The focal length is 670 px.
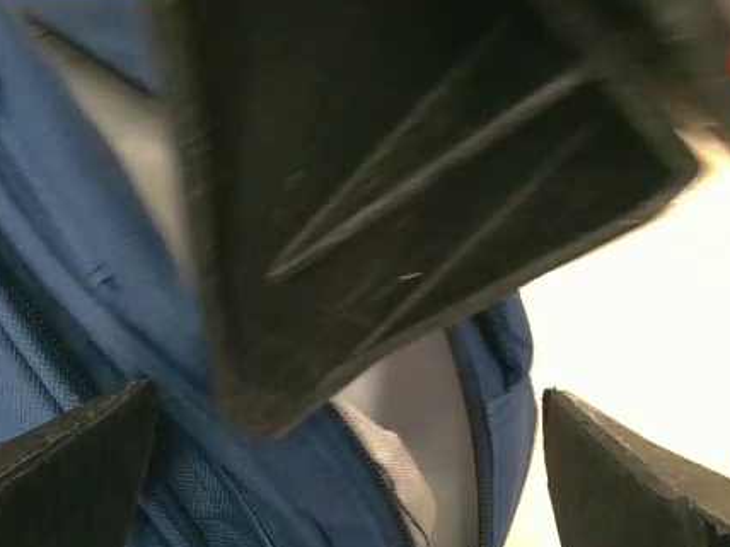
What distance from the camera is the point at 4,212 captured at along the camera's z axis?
142mm

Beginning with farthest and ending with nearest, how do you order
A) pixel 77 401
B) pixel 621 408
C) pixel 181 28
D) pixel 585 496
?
pixel 621 408 > pixel 77 401 > pixel 585 496 > pixel 181 28

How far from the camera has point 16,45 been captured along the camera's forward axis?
142 mm

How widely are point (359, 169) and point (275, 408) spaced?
4.4cm

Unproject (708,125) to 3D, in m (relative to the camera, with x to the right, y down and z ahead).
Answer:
(0.034, -0.015, 0.065)

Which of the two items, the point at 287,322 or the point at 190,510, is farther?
the point at 190,510

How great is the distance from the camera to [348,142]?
3.09 inches

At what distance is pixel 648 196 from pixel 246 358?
59mm

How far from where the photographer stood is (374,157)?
8.0 cm

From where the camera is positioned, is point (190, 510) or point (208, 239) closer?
point (208, 239)

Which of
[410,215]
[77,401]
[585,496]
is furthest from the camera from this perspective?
[77,401]

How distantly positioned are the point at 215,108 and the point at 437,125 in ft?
0.082

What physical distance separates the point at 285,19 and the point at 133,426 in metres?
0.096

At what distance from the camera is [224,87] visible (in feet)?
0.232

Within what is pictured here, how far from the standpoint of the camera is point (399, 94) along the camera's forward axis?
2.99 inches

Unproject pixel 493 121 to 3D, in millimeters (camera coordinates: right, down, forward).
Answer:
(14, -17, 75)

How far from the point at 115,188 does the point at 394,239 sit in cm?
7.9

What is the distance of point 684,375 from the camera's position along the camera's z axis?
297 mm

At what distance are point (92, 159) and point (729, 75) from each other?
4.75 inches

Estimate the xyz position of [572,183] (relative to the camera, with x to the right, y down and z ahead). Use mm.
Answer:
(25, -11, 79)

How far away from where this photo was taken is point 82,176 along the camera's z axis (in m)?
0.140

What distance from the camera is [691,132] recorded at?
72mm

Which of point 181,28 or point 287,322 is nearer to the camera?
point 181,28
